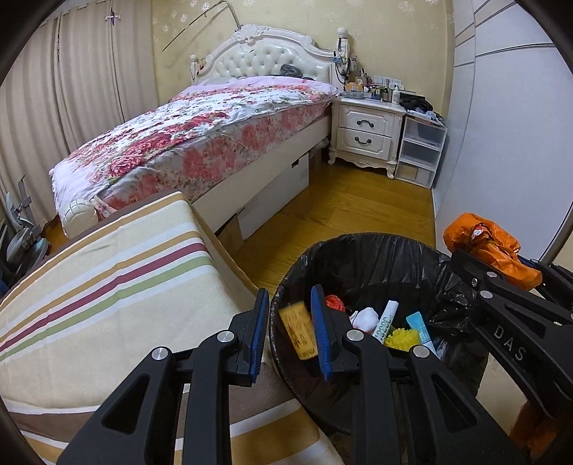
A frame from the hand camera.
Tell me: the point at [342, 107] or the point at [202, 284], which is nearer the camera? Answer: The point at [202, 284] is closest.
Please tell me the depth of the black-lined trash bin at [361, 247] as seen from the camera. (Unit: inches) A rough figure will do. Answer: Somewhere near 12 inches.
